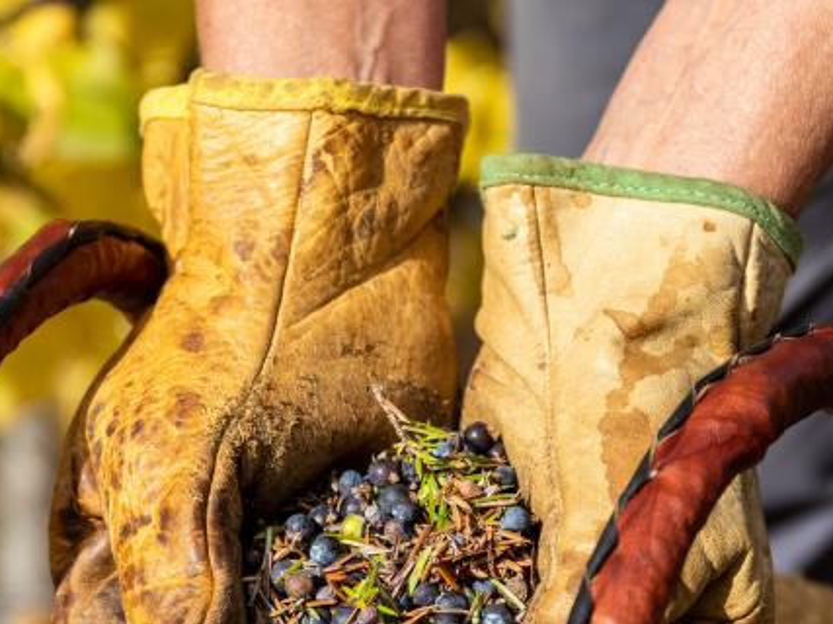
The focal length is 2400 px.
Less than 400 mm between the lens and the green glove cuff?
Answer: No.
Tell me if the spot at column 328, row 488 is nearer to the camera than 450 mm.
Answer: No.
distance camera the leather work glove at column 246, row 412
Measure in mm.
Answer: 754 mm.
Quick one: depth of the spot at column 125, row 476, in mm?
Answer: 744 mm.
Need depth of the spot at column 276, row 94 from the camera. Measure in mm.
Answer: 776 mm.
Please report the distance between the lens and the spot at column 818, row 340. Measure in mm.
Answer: 678 mm.
